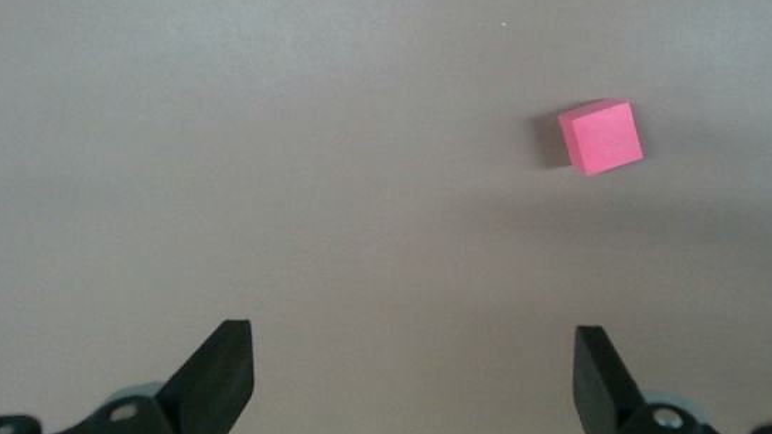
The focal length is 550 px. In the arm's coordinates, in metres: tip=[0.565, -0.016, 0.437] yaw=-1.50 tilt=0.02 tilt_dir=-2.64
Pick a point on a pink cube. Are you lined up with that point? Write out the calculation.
Pink cube: at (600, 129)
Going straight down, the gripper lands at: (436, 163)
Offset right in the picture ≈ 0.164 m
Offset up in the picture ≈ 0.037 m
Picture right, in the arm's axes = (cos(yaw), sin(yaw)) = (cos(-1.50), sin(-1.50)) = (0.071, -0.997)
Picture up, in the arm's axes = (-sin(yaw), cos(yaw)) = (0.997, 0.071)
Move = offset right × picture right + offset up × picture up = 0.164 × (0.071, -0.997) + 0.037 × (0.997, 0.071) = (0.049, -0.161) m
Target = tip + move = (0.565, -0.016) + (0.049, -0.161) = (0.614, -0.177) m
Length of the move = √(0.049² + (-0.161)²) = 0.168 m
Lined up (within 0.02 m)? 0.168 ≥ 0.02, so no
